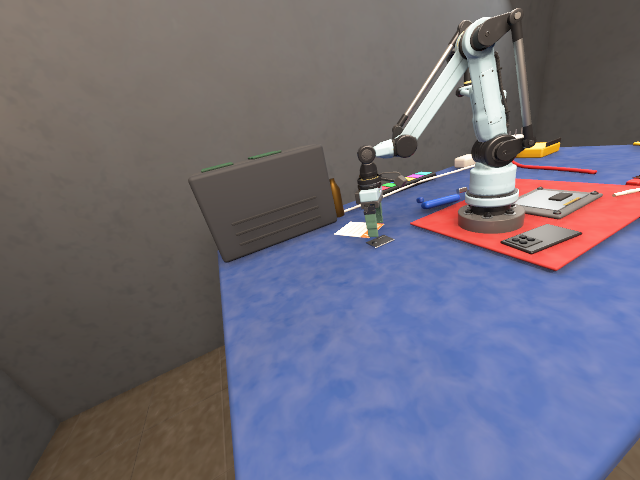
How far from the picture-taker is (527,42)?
6.351ft

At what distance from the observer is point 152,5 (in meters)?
1.026

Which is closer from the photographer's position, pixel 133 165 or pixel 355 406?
pixel 355 406

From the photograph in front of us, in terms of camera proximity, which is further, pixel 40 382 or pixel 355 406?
pixel 40 382

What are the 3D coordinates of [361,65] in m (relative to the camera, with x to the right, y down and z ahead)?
(0.254, -1.067, 1.456)

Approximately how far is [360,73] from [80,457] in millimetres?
2538

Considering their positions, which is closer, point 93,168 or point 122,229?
point 93,168

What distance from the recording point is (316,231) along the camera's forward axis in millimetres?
969

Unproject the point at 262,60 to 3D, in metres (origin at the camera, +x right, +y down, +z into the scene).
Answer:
(-0.300, -0.938, 1.244)

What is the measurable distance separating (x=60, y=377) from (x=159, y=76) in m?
1.659

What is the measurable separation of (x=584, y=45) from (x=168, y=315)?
3595 millimetres

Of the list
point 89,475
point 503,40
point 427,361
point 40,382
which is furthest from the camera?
point 503,40

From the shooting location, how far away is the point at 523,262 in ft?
1.730

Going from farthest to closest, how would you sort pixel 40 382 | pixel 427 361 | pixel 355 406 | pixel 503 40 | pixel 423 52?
pixel 503 40
pixel 423 52
pixel 40 382
pixel 427 361
pixel 355 406

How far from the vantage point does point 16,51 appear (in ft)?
3.005

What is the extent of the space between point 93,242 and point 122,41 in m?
0.921

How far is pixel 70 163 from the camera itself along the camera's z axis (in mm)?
1067

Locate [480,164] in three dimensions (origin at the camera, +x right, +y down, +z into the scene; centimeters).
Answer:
(42.1, -19.8, 62.5)

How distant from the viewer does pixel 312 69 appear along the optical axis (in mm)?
1353

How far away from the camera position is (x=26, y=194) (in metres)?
1.040

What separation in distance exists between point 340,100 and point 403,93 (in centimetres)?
49.1

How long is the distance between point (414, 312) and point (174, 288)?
4.606 ft

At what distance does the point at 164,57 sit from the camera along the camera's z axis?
108.9 centimetres
